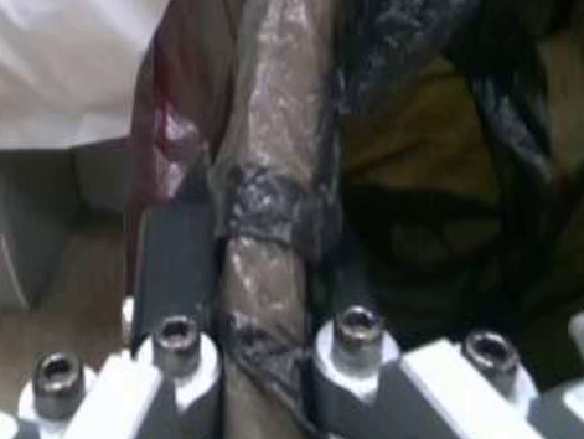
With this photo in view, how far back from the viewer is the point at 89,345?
592mm

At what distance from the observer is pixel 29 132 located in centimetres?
39.4

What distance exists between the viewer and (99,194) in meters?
0.634

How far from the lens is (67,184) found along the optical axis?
1.995 feet

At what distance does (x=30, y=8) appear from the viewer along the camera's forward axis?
34.2 cm

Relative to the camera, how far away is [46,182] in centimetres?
57.0

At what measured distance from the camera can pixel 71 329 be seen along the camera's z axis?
1.956ft
